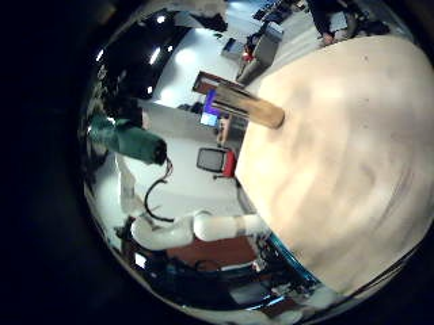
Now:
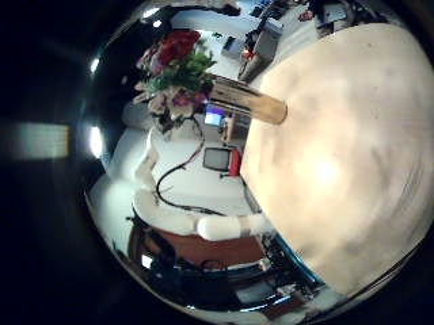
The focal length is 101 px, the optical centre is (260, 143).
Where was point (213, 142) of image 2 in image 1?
[208, 143]
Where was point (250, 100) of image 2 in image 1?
[248, 104]
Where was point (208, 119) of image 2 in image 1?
[203, 120]
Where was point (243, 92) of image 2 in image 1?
[241, 96]
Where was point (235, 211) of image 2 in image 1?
[227, 212]
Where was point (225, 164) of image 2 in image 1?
[219, 165]
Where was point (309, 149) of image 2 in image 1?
[305, 154]
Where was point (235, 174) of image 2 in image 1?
[229, 175]
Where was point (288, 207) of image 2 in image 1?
[283, 209]
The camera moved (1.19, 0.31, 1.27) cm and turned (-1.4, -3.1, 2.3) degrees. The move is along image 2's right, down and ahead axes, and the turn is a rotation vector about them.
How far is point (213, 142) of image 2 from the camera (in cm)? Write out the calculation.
In image 1: (208, 143)
Lens distortion: small
With the camera's turn undone = (208, 143) rotated by (1.4, 3.1, -2.3) degrees = (215, 142)
Parallax in x = 215 - 213 = 2 px, too small to triangulate
Estimated depth: about 237.5 cm
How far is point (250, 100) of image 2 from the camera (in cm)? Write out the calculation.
In image 1: (248, 104)
Lens distortion: small
With the camera's turn undone = (248, 104) rotated by (1.4, 3.1, -2.3) degrees = (252, 102)
Parallax in x = 252 - 250 = 2 px, too small to triangulate
Estimated depth: about 31.4 cm
